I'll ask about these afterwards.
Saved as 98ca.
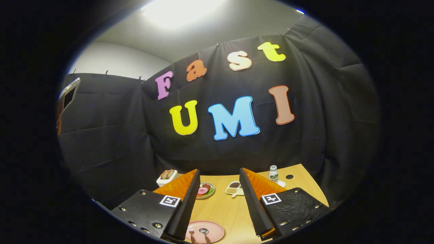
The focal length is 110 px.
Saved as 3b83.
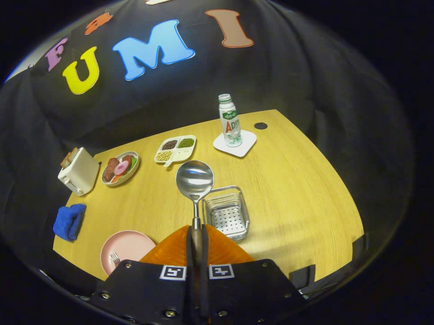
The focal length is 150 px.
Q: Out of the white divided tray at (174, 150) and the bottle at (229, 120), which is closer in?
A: The bottle
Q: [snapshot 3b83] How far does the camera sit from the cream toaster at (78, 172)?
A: Approx. 42.5 cm
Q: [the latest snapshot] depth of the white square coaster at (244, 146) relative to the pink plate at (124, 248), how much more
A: Approx. 22.7 cm
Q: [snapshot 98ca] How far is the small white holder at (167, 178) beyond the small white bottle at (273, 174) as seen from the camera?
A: Approx. 13.9 cm
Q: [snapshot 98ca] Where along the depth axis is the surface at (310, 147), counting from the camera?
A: Approx. 67.3 cm
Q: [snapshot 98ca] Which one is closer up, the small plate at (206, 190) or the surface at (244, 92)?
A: The small plate at (206, 190)
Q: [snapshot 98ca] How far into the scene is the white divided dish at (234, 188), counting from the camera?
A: Approx. 63.6 cm
